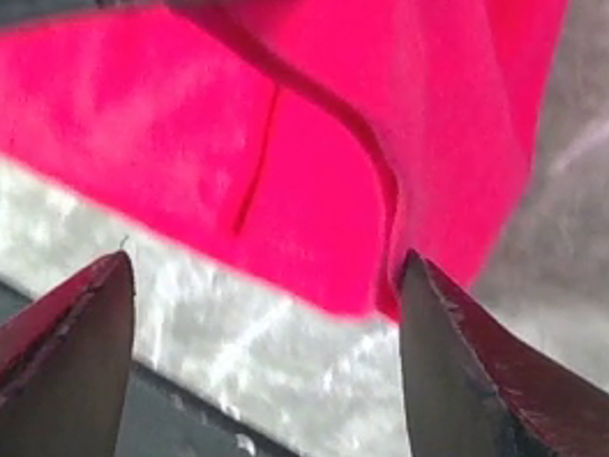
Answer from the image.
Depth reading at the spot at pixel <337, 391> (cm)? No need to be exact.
approx. 26cm
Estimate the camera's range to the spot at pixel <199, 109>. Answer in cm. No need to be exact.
approx. 26cm
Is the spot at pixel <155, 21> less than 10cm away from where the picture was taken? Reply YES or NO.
NO
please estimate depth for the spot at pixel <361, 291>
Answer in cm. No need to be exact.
approx. 25cm
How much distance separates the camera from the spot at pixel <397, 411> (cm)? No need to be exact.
approx. 26cm
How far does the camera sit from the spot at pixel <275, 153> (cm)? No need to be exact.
approx. 26cm
